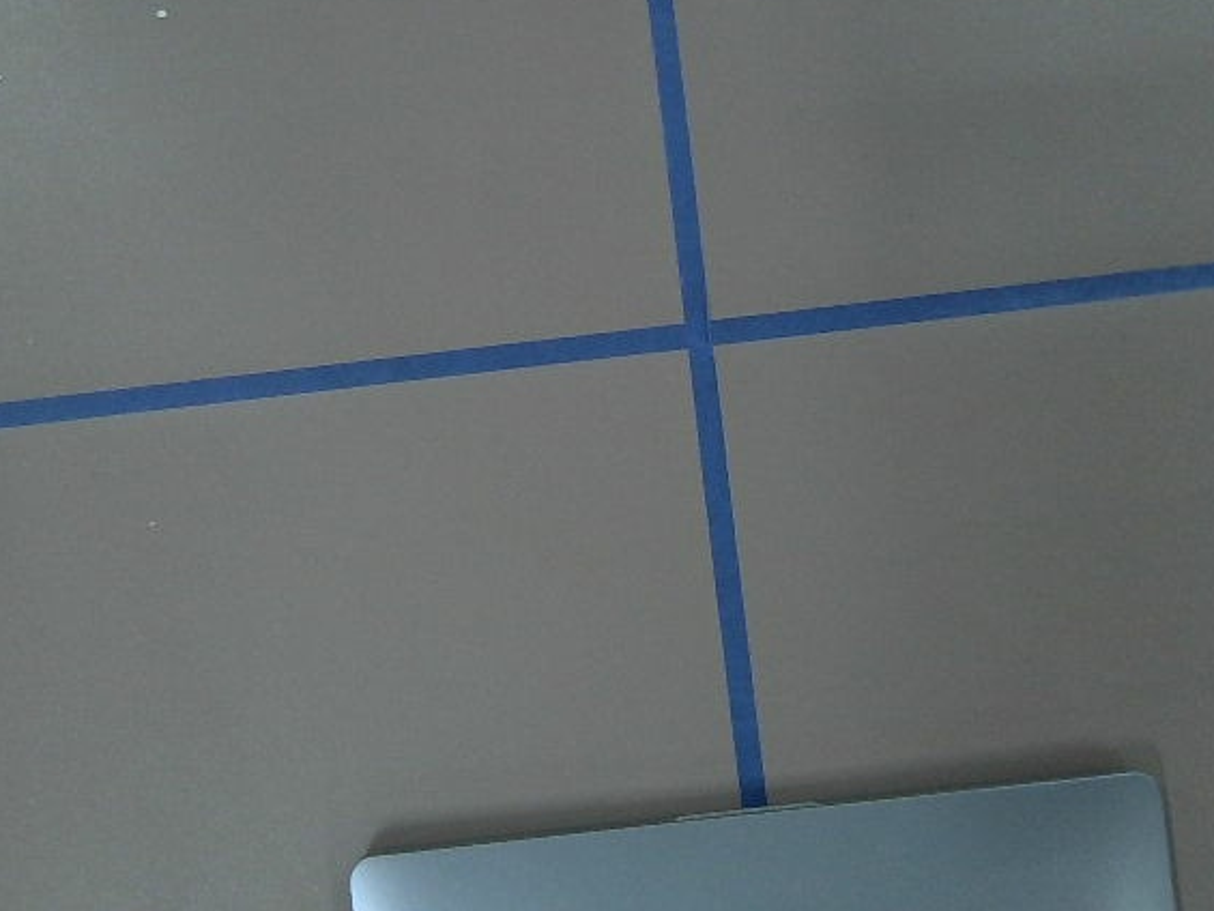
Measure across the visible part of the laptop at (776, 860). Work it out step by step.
Real size ≈ 29.6 cm
Edges: (364, 860), (1169, 860)
Size in the image = 1169 - 364 = 805 px
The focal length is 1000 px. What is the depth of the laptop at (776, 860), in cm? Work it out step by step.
Depth = focal length * real size / size in the image = 1000 * 29.6 / 805 = 36.8 cm
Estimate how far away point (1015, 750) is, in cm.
37.4
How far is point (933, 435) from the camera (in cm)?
37.8
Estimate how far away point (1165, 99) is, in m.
0.38
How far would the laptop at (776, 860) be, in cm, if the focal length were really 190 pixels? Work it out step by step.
Depth = focal length * real size / size in the image = 190 * 29.6 / 805 = 7.0 cm
